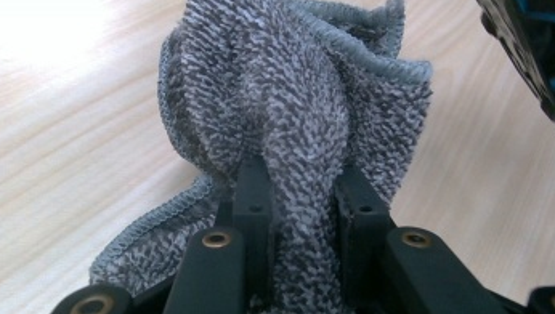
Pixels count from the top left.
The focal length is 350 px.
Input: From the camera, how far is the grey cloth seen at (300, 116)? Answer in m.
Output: 0.086 m
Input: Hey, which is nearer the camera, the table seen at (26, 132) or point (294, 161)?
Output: point (294, 161)
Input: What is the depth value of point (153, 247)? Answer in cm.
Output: 9.3 cm
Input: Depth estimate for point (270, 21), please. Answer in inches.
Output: 3.5 in
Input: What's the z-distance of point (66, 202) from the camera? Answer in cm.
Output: 15.4 cm
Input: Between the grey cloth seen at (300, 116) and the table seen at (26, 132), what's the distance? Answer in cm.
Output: 15.1 cm
